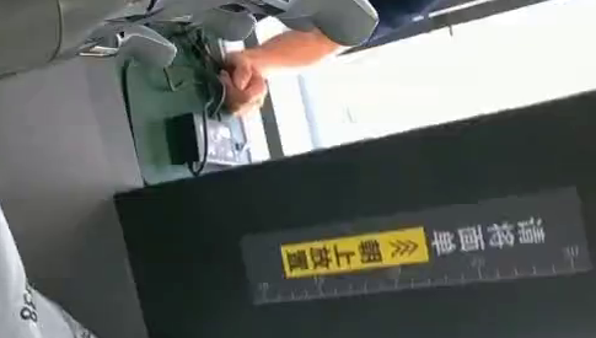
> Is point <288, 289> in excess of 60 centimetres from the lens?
Nope
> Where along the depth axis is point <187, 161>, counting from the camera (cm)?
Point <187, 161> lies at roughly 56.1 centimetres from the camera.
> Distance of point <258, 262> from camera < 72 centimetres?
Yep
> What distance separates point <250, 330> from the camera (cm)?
The z-distance from the camera to point <250, 330> is 36.3 centimetres.
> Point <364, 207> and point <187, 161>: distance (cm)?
The actual distance between point <364, 207> and point <187, 161> is close to 27.8 centimetres.
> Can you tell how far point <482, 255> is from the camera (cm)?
The range from the camera to point <482, 255> is 32.1 centimetres.
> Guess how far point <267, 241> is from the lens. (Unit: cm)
Point <267, 241> sits 35.4 centimetres from the camera.
